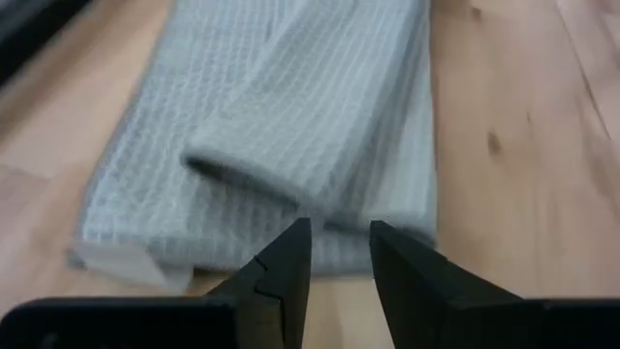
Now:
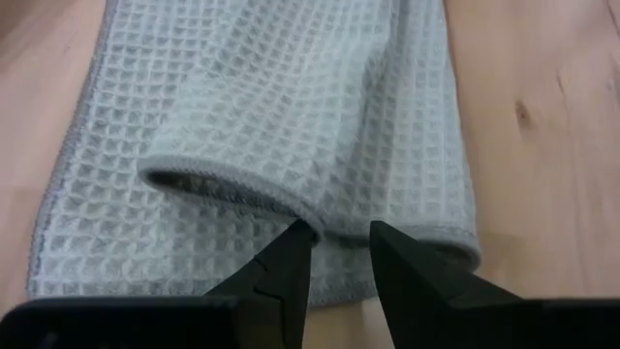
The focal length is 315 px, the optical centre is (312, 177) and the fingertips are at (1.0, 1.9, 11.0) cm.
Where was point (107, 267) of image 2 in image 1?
[136, 223]
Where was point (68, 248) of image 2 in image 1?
[108, 207]
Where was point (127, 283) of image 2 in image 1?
[149, 236]
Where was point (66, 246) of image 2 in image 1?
[107, 205]
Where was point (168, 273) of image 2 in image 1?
[182, 231]
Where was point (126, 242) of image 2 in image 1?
[153, 207]
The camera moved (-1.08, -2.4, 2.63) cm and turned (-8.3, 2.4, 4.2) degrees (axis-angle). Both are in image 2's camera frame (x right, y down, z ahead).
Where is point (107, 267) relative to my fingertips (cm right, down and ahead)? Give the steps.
Match in image 1: (136, 223)
Lens distortion: small
With the camera's turn undone = (136, 223) rotated by (8.3, -2.4, -4.2) degrees = (123, 191)
Disparity in y = 191 − 267 = -76 px
Pixels from centre = 191 − 177 = 14 px
Depth = (focal length × move down − pixels from centre × move ahead) / disparity = (315 × (-2.4) − 14 × 2.63) / (-76) = (-756 − 36.82) / (-76) = -792.82 / (-76) = 10.4 cm
Right of the camera = (x − centre x) × depth / focal length = (107 − 312) × 10.4 / 315 = -6.8 cm
Down from the camera = (y − centre y) × depth / focal length = (267 − 177) × 10.4 / 315 = 3.0 cm
From the fingertips = (right, down, depth) − fingertips = (-6.8, 3.0, 10.4) − (1.0, 1.9, 11.0) = (-7.8, 1.1, -0.6) cm
Is that point where the fingertips would close? no
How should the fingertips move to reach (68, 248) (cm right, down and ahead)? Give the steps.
Match in image 1: (108, 207)
Lens distortion: small
With the camera's turn undone = (108, 207) rotated by (8.3, -2.4, -4.2) degrees = (91, 177)
Disparity in y = 177 − 248 = -71 px
Pixels from centre = 177 − 177 = 0 px
Depth = (focal length × move down − pixels from centre × move ahead) / disparity = (315 × (-2.4) − 0 × 2.63) / (-71) = (-756 − 0) / (-71) = -756 / (-71) = 10.6 cm
Right of the camera ≈ -8.4 cm
Down from the camera ≈ 2.4 cm
From the fingertips = (right, down, depth) − fingertips = (-8.4, 2.4, 10.6) − (1.0, 1.9, 11.0) = (-9.4, 0.5, -0.4) cm
Is that point where the fingertips would close? no
